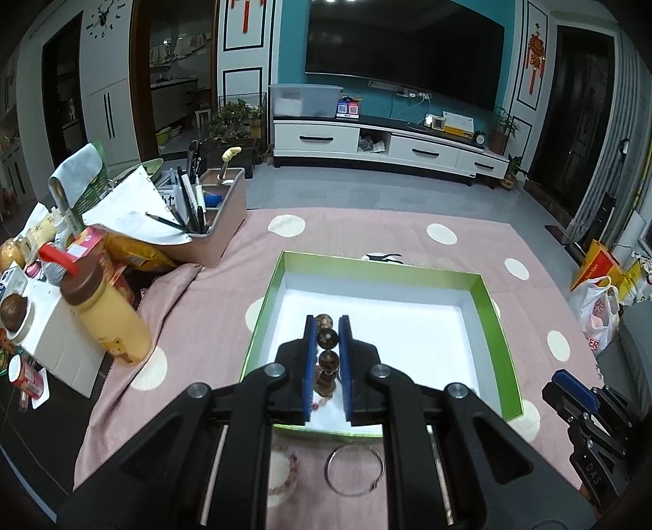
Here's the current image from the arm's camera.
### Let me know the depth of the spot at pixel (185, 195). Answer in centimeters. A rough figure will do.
34 centimeters

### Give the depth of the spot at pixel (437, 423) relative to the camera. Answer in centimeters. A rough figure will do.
6 centimeters

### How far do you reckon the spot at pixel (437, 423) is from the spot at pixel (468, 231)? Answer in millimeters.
558 millimeters

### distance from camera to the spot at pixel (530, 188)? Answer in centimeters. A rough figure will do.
207 centimeters

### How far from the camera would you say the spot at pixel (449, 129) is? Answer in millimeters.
1790 millimeters

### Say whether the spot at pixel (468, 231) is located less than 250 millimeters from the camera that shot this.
no

